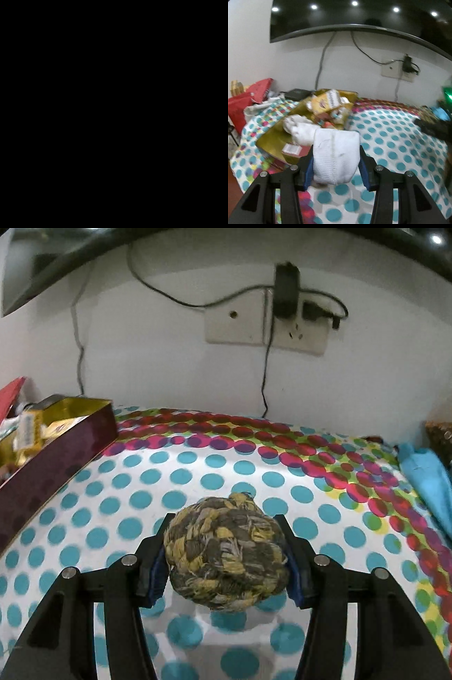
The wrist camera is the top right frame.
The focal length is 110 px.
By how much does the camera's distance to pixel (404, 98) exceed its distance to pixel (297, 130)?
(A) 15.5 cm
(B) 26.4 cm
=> B
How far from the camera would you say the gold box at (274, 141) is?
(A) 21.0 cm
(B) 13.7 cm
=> A
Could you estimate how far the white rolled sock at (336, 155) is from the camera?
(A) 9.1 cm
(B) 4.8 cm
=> A
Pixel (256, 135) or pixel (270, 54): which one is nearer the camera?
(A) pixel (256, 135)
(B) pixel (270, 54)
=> A
